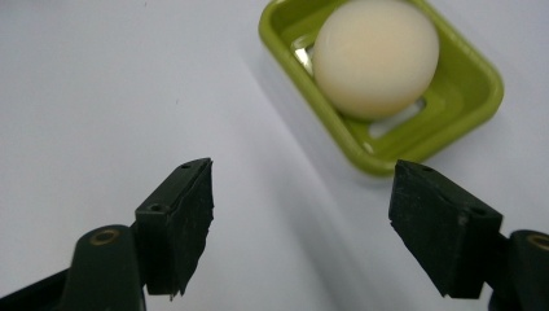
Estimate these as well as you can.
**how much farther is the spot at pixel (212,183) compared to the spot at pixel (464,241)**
I'd say 11.5cm.

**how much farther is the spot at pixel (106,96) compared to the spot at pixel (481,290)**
I'd say 13.9cm.

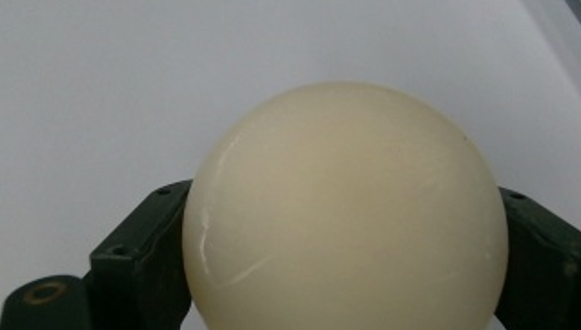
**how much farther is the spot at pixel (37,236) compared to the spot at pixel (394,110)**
I'd say 6.5cm.

